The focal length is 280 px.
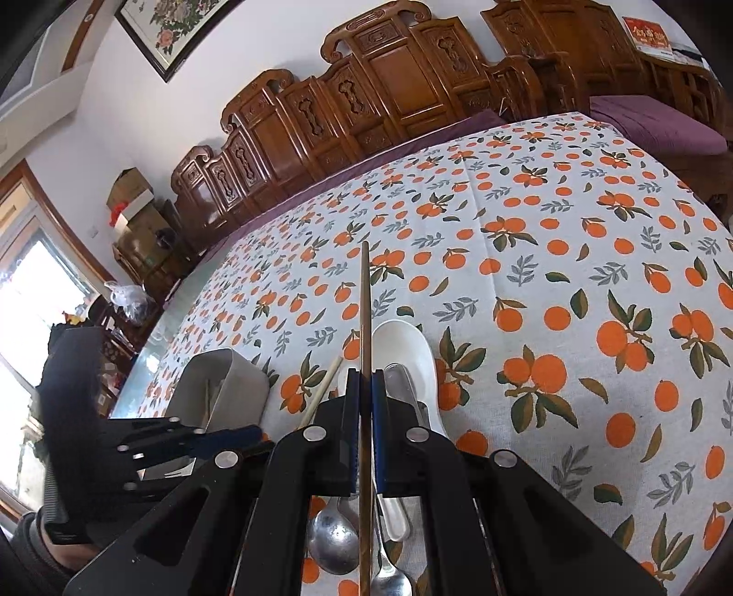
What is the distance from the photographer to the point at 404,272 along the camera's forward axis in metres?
0.293

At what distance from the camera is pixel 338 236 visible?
0.436 m

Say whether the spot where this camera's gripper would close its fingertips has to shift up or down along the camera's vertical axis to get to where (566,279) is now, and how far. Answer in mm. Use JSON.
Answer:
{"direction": "up", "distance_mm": 60}

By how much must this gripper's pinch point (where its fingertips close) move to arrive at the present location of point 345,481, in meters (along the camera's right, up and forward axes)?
(-0.007, -0.010, -0.062)

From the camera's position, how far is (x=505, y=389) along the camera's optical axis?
16.3 cm

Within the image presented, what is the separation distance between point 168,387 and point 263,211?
129.6 centimetres

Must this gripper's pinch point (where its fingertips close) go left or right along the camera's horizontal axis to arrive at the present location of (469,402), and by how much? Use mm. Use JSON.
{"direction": "right", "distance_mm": 68}

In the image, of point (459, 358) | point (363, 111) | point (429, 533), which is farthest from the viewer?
point (363, 111)

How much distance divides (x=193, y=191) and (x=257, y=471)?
81.38 inches

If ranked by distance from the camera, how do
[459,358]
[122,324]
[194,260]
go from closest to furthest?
[459,358], [122,324], [194,260]

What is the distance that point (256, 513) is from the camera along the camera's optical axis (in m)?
0.048

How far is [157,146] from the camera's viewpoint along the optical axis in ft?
4.459

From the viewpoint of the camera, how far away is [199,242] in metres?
1.834

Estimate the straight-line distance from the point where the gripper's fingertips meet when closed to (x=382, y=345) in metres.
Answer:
0.085

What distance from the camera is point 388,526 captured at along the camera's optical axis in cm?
13.8

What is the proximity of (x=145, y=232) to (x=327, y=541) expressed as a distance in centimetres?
223.3

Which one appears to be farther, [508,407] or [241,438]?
[241,438]

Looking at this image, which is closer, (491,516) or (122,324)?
(491,516)

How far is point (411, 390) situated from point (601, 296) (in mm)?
163

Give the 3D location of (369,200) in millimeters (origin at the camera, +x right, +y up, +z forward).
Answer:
(8, 192, 472)

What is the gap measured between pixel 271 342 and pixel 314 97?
1243 millimetres

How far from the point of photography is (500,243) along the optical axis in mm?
247

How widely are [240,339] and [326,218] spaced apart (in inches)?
10.94

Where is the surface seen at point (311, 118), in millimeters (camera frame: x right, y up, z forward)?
(-253, 906, 1099)

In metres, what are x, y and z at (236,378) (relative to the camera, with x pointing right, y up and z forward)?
(-0.123, -0.067, 0.245)

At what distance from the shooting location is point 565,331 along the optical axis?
6.34 inches

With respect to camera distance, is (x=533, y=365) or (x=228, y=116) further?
(x=228, y=116)
